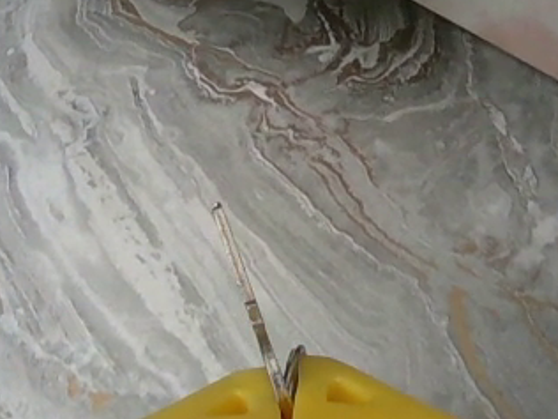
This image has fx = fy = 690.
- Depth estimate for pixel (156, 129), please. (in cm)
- Around 19.5 centimeters.
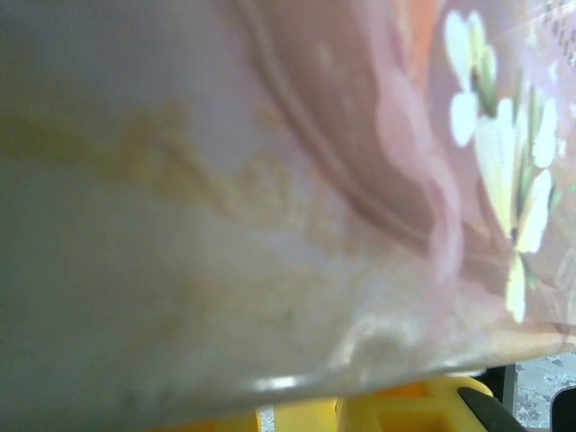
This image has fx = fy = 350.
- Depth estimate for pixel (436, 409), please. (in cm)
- Around 5.5 centimeters.
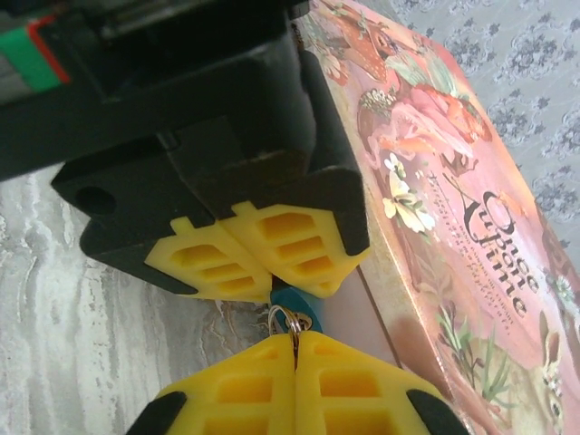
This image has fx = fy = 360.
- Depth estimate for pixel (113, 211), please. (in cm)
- Around 5.8 centimeters.
